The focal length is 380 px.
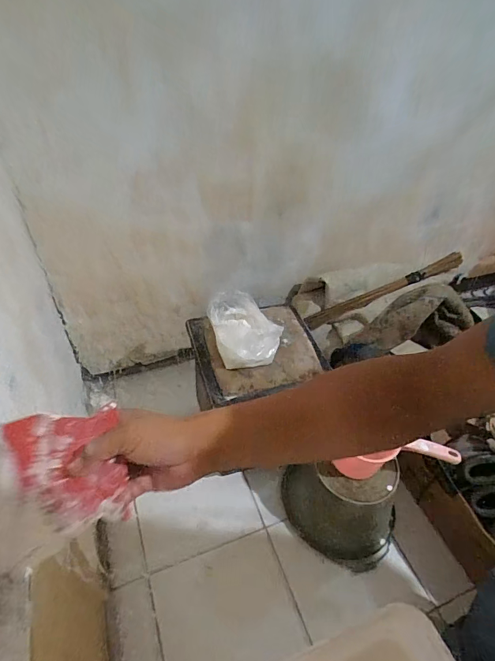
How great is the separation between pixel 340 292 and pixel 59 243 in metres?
0.81

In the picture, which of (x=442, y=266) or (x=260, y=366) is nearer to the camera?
(x=260, y=366)

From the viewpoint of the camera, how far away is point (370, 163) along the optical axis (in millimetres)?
1058

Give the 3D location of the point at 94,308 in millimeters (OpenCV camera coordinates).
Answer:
(-420, -60, 1056)

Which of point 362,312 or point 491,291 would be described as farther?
point 491,291

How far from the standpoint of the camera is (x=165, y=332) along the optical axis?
1228mm

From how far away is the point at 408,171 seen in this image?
1172mm

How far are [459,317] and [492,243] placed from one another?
2.455ft

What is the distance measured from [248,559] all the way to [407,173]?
1172 mm

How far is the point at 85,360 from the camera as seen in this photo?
1.15 meters

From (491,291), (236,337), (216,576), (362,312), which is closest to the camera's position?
(236,337)

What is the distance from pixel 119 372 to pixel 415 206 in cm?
114.7

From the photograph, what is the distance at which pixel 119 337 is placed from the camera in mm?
1157

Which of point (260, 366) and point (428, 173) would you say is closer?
point (260, 366)

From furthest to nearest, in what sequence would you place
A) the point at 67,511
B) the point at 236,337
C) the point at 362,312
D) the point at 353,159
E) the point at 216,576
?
the point at 362,312
the point at 353,159
the point at 216,576
the point at 236,337
the point at 67,511

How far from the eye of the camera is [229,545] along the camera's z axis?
0.94m

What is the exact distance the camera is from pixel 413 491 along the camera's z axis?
0.90m

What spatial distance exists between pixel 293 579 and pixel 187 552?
0.26 meters

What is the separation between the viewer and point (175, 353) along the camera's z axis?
4.246ft

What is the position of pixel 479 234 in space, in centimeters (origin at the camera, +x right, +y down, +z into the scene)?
(91.7, -37.7, 151.5)

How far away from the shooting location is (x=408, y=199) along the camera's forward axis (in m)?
1.29

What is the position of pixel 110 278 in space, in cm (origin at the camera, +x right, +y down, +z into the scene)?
(-36.6, -13.9, 102.3)

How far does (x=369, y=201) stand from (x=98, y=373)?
1.02 metres
